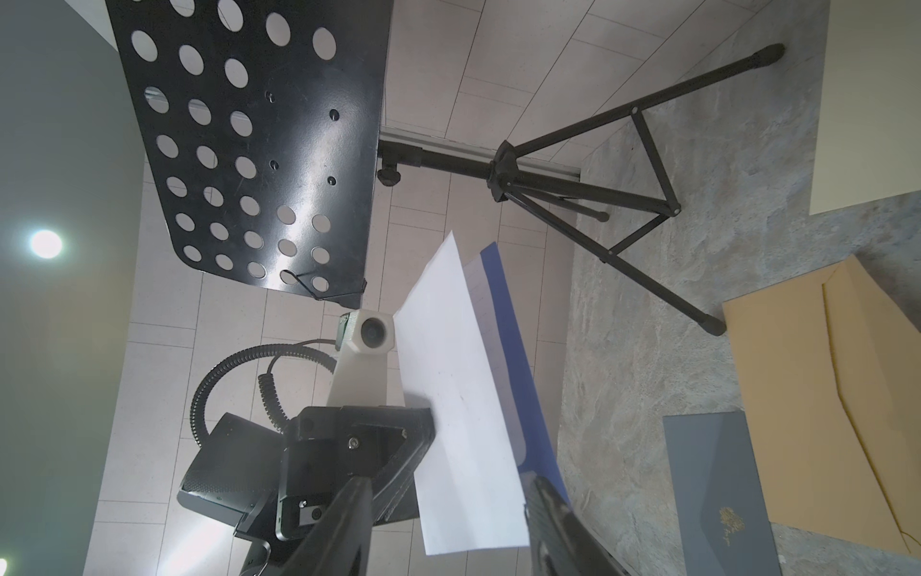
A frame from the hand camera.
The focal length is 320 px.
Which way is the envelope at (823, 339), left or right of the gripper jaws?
right
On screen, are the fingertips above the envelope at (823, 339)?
no
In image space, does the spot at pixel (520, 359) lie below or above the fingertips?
above
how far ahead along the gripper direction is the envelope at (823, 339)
19.9 cm
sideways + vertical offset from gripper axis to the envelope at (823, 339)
right 35.4 cm / down 7.3 cm
